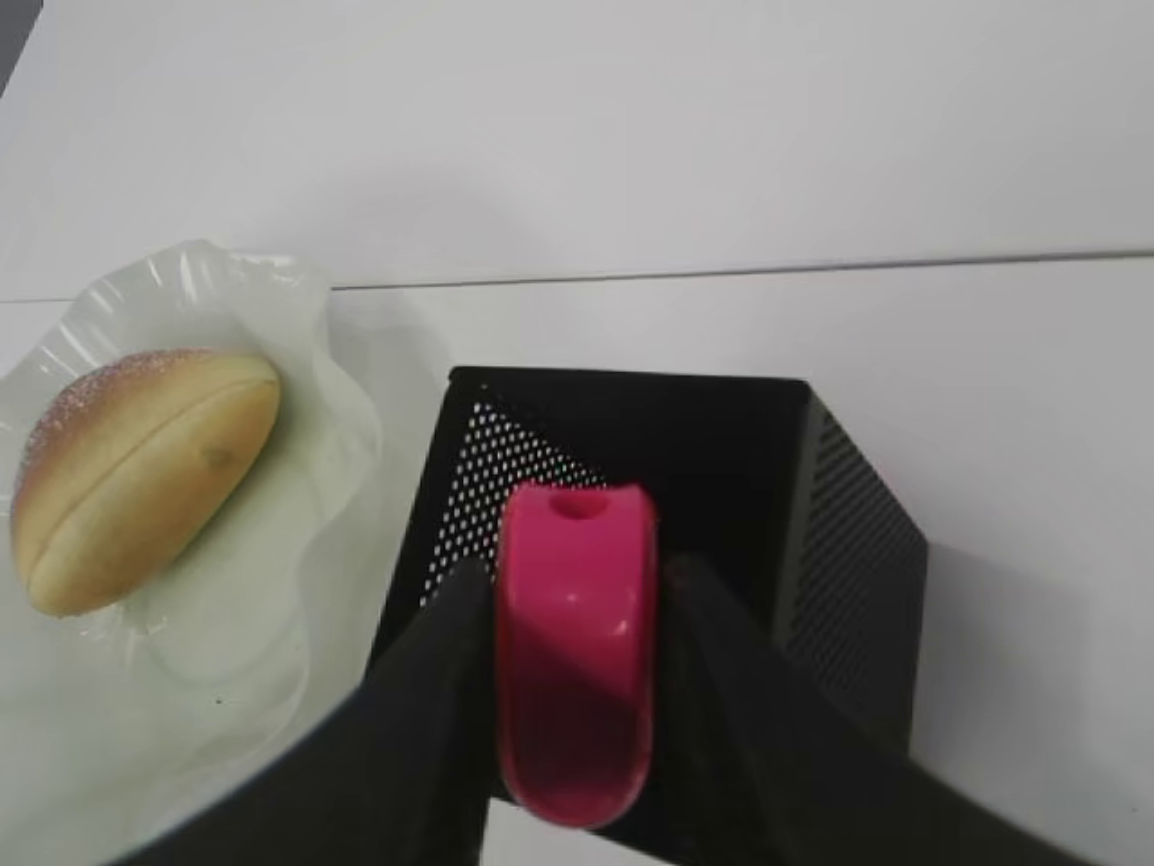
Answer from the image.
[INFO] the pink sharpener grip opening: 1.8 centimetres
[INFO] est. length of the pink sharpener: 4.1 centimetres
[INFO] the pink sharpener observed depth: 10.7 centimetres
